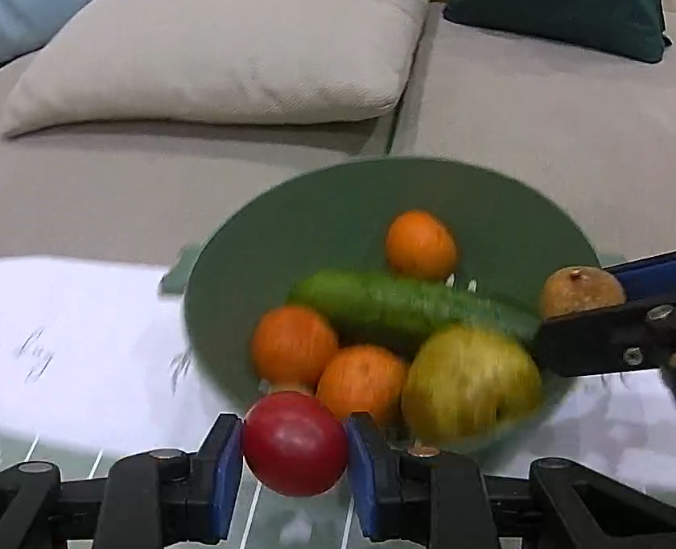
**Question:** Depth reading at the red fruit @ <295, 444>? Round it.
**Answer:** 13 cm.

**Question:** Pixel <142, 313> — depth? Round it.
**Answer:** 38 cm.

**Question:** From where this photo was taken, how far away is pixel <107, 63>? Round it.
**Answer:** 53 cm.

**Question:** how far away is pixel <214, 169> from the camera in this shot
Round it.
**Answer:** 50 cm.

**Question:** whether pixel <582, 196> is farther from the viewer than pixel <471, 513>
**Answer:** Yes.

